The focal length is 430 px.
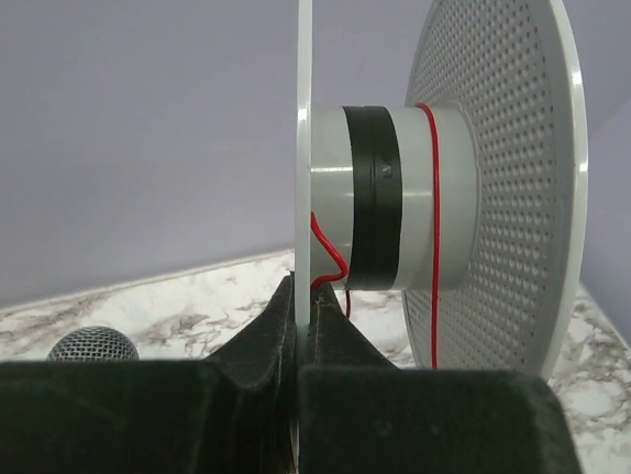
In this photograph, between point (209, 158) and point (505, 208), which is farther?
point (209, 158)

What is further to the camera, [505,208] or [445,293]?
[445,293]

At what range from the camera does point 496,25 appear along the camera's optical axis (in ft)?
0.43

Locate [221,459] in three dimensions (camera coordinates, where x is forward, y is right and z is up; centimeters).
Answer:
(4.4, -1.0, -2.3)

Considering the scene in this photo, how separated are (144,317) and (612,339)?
775 millimetres

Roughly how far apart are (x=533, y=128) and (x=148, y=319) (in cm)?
57.5

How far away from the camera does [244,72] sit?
0.40 metres

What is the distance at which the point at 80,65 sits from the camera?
341 mm

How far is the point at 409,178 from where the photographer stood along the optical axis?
15.1 centimetres

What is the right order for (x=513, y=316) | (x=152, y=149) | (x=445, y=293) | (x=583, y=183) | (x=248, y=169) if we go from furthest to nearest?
(x=248, y=169) → (x=152, y=149) → (x=445, y=293) → (x=513, y=316) → (x=583, y=183)

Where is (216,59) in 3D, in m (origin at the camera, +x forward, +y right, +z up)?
(0.379, -0.088, 0.156)

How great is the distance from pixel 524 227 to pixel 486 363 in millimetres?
49

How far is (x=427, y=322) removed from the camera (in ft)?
0.62

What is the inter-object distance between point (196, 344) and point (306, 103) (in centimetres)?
54.2

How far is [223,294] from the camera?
636 mm

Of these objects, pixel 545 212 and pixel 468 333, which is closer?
pixel 545 212

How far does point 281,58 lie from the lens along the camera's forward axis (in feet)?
1.32

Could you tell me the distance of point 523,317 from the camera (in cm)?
11.9

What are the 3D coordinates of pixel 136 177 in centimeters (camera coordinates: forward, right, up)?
(46.3, -19.1, 6.4)

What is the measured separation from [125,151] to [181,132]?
0.06m

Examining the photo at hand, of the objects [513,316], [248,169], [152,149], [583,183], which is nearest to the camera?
[583,183]

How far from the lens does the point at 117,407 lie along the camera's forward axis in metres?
0.03

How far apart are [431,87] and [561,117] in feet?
0.31
